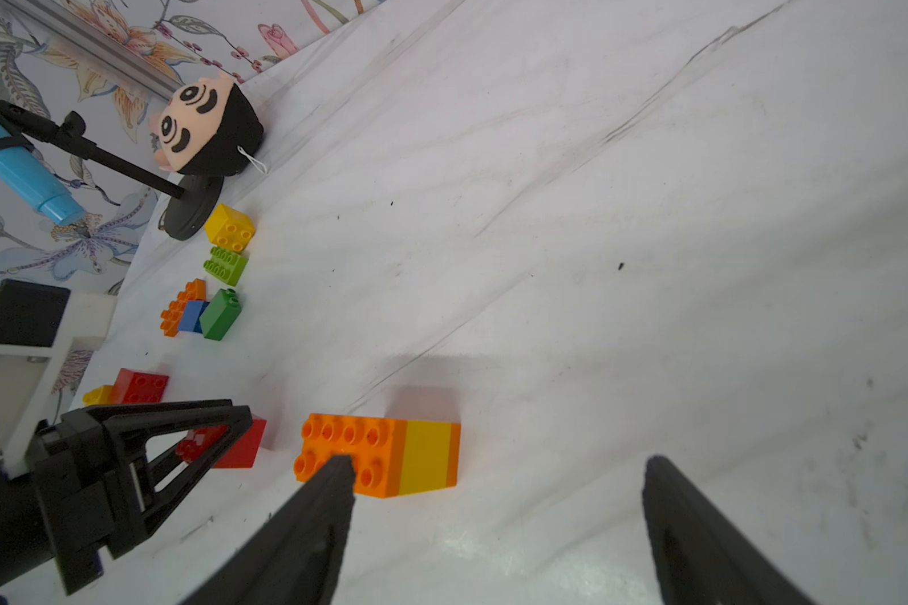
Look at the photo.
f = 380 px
Q1. fingertips to the yellow lego brick seen at <230, 230>, forward component along the gripper's pointing direction only?
(A) 149 mm
(B) 321 mm
A1. B

Q2. left or right for the yellow lego brick seen at <230, 230>
(A) left
(B) right
A2. A

